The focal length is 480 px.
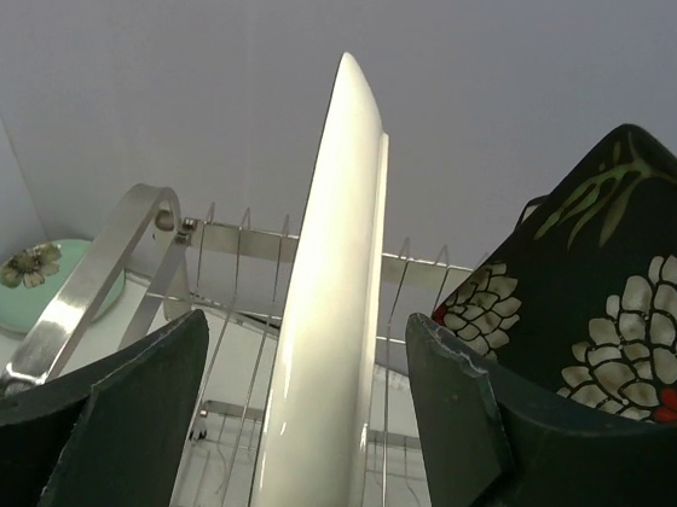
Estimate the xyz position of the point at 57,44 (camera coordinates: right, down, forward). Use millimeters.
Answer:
(-333, -248, 554)

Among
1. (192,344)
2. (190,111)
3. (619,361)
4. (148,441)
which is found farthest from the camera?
(190,111)

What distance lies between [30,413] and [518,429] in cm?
7.0

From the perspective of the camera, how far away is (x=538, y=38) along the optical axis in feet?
1.345

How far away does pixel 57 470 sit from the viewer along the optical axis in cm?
6.5

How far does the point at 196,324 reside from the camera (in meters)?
0.135

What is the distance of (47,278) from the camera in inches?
29.03

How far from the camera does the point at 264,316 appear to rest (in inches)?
29.18

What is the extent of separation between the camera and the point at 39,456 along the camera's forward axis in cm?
6.1

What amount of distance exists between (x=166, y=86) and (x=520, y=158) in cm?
39.9

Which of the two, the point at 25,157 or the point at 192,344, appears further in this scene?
the point at 25,157

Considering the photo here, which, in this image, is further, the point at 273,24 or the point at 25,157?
the point at 25,157

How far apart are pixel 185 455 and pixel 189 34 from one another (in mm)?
494

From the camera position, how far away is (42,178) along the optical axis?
2.346 feet

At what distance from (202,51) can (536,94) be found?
0.339 meters

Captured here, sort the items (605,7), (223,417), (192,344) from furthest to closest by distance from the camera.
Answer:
(223,417), (605,7), (192,344)

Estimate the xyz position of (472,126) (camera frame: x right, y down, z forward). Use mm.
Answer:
(131, -125, 471)

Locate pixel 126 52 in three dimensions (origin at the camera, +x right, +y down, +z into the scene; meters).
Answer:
(-0.241, -0.228, 0.534)

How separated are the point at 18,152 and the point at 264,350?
0.470 metres

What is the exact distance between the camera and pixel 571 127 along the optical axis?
0.445 m

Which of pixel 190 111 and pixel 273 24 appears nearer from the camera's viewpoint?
pixel 273 24

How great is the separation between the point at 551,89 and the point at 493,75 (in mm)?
53

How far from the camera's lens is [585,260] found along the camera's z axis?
25.7cm
